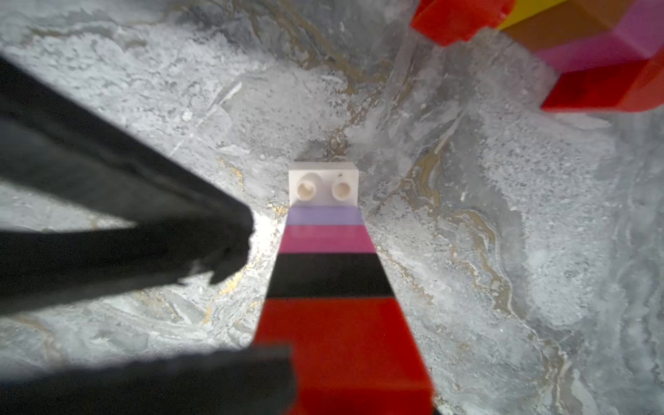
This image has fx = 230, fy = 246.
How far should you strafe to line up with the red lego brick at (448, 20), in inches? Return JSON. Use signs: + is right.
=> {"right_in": 1.9}
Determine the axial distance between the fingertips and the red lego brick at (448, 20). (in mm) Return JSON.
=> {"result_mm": 46}
